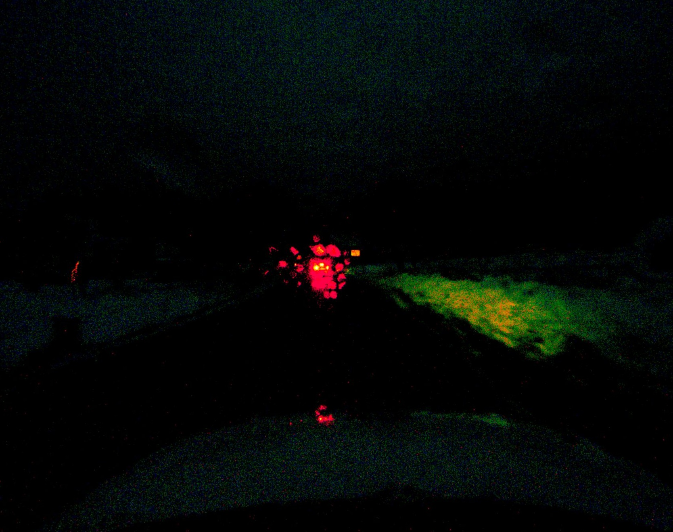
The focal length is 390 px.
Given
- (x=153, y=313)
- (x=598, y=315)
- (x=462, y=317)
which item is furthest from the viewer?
(x=153, y=313)

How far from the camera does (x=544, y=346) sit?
507cm

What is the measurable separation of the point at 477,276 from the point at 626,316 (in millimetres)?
7464

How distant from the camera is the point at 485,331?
7050 mm

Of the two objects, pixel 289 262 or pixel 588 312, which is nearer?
pixel 588 312

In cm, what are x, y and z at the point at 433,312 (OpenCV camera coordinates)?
(270, 128, 1069)

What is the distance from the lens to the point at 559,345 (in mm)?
4879

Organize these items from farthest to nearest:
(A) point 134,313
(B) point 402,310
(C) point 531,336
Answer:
(A) point 134,313 → (B) point 402,310 → (C) point 531,336

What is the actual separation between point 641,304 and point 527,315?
191 cm

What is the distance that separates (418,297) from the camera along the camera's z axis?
13969 mm

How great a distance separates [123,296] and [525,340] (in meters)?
44.8

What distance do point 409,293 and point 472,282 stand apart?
386 cm

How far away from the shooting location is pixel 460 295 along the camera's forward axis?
10890 millimetres

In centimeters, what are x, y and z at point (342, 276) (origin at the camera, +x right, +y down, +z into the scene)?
(62, 112, 4092)

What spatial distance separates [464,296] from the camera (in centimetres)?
1066

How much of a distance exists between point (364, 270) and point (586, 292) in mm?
34643

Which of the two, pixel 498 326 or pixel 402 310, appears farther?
pixel 402 310

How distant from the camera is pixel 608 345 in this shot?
14.1 feet

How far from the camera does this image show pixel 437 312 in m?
10.4

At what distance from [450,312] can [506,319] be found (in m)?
2.68

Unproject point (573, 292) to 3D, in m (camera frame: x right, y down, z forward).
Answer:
(4.15, 0.46, 6.53)

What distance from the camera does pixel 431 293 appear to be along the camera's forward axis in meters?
13.5

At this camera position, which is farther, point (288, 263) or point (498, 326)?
point (288, 263)
